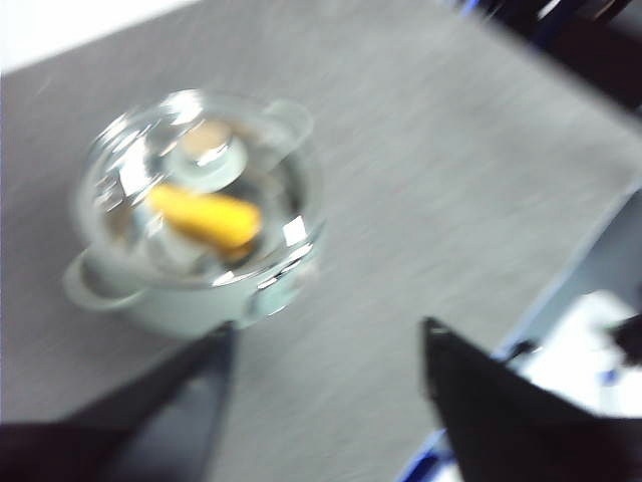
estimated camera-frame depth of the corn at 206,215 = 49.1 centimeters.
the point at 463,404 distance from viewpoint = 10.0 centimeters.
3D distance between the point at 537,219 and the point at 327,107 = 37.3 centimeters.
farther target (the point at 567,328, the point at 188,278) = The point at 567,328.
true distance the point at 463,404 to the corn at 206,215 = 42.9 centimeters.
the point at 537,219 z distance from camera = 68.7 centimeters.
